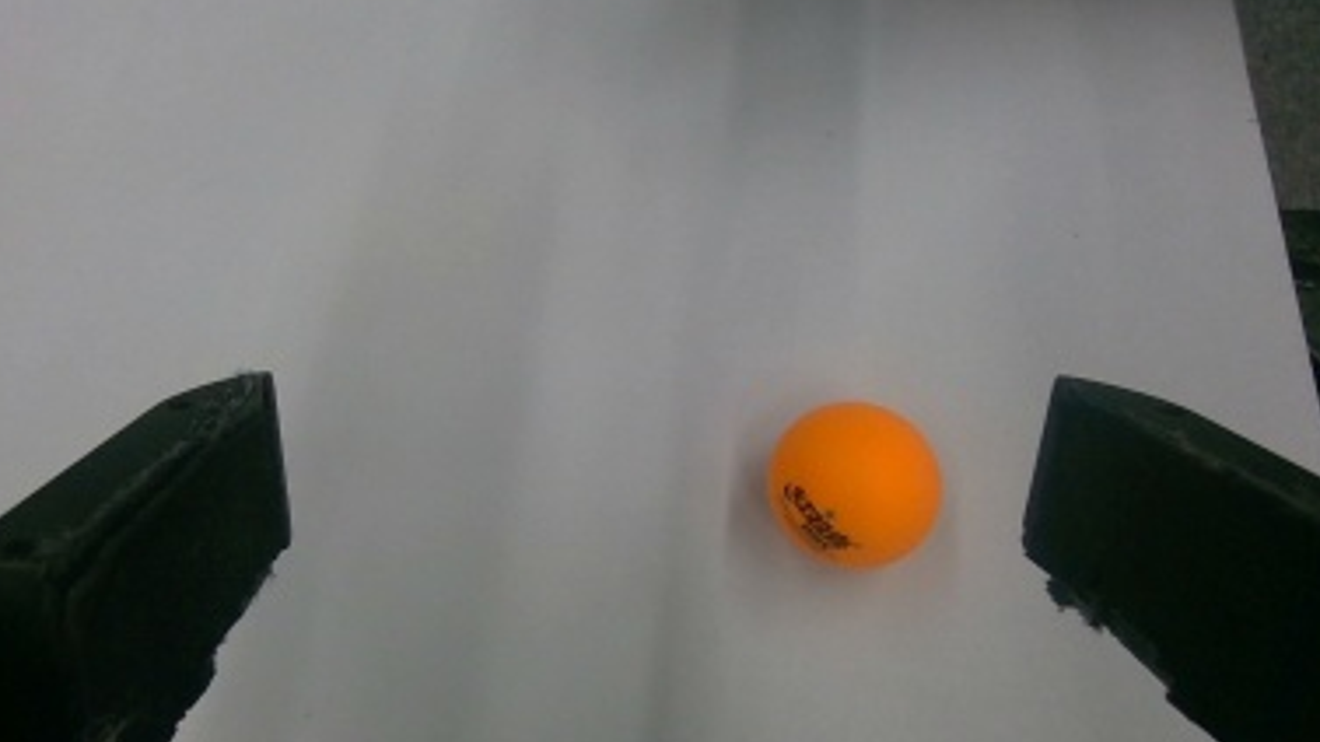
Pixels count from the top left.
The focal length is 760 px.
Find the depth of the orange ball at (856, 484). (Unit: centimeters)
17.1
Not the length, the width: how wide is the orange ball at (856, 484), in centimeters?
4.0
